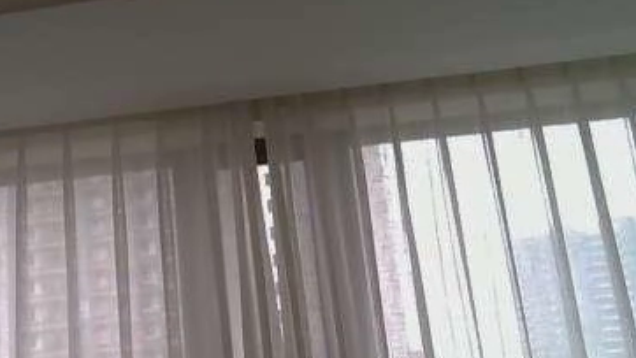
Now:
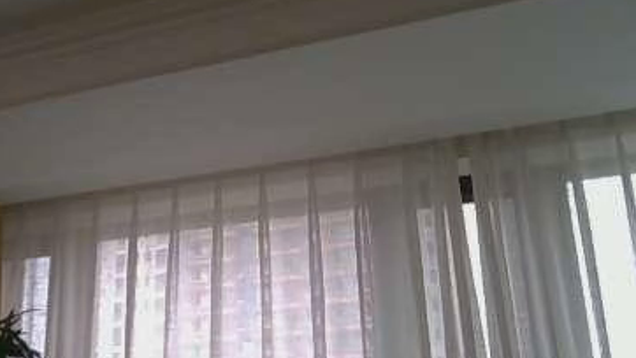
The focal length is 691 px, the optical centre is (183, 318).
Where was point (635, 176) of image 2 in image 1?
[404, 145]
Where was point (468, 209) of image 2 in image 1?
[262, 172]
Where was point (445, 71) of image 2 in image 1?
[233, 37]
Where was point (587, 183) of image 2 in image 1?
[365, 150]
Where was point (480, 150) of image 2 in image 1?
[272, 114]
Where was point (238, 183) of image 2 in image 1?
[42, 141]
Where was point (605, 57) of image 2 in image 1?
[373, 34]
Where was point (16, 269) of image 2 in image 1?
out of view
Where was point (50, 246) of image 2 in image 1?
out of view
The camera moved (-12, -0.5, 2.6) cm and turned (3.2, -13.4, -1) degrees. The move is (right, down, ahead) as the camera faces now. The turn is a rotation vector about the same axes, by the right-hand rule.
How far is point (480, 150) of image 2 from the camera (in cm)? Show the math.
Same point in image 1: (272, 114)
Lens distortion: small
Corrected for the turn = (272, 114) rotated by (-3.2, 13.4, 1) degrees = (445, 148)
Parallax in x = 445 − 480 = -35 px
Pixels from centre = 445 − 183 = 262 px
Depth = (focal length × move right − pixels from centre × move ahead) / parallax = (691 × (-12) − 262 × 2.6) / (-35) = (-8292 − 681.2) / (-35) = -8973.2 / (-35) = 256.4 cm
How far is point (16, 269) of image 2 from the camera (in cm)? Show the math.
Same point in image 1: out of view, so can't triangulate
Depth by eye ≈ 305.5 cm
